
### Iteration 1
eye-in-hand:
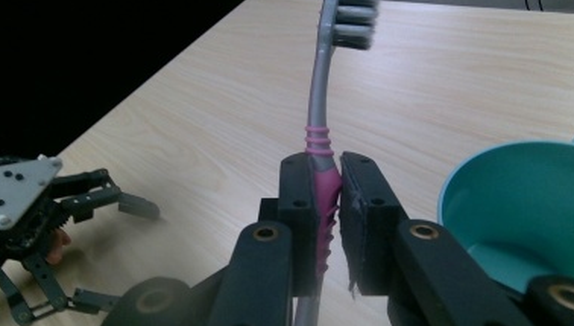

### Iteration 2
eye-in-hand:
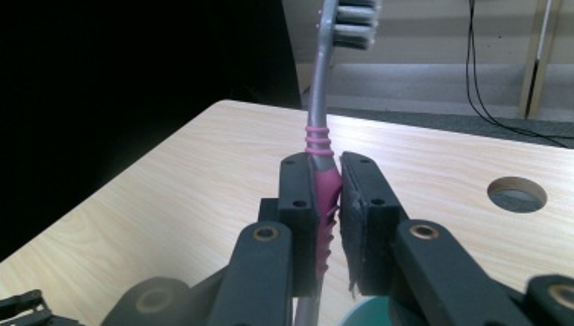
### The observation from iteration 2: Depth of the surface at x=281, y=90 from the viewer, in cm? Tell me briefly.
153.2 cm, roughly.

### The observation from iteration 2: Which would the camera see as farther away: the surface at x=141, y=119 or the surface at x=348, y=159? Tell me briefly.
Looks like the surface at x=141, y=119.

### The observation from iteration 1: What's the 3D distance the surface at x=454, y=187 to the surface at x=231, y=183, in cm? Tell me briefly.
Looks like 22.9 cm.

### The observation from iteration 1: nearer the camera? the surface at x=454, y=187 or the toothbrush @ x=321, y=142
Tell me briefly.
The toothbrush @ x=321, y=142 is nearer the lens.

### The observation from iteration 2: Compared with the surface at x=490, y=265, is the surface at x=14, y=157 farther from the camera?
yes

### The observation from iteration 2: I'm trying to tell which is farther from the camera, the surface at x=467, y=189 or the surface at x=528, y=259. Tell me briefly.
The surface at x=467, y=189 is more distant.

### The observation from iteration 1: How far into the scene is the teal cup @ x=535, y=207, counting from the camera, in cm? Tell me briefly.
Close to 18.2 cm.

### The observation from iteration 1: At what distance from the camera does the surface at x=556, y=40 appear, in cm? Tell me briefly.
Around 32.7 cm.

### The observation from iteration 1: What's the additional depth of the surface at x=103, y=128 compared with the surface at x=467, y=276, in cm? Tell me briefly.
44.4 cm, approximately.

